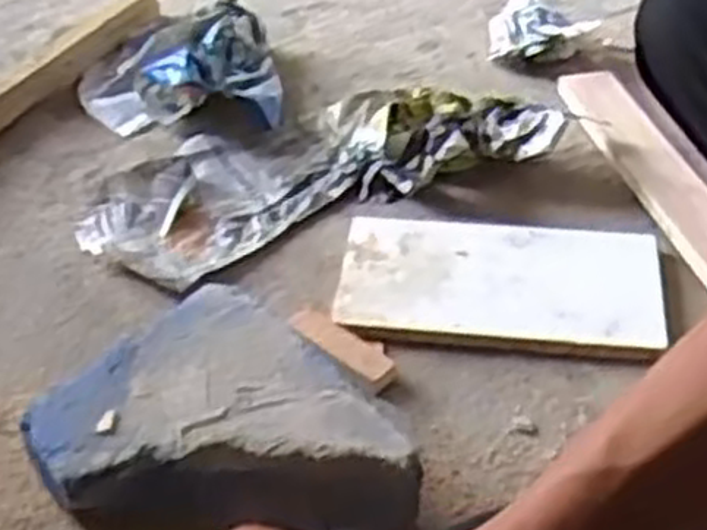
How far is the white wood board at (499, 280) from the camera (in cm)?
91.5
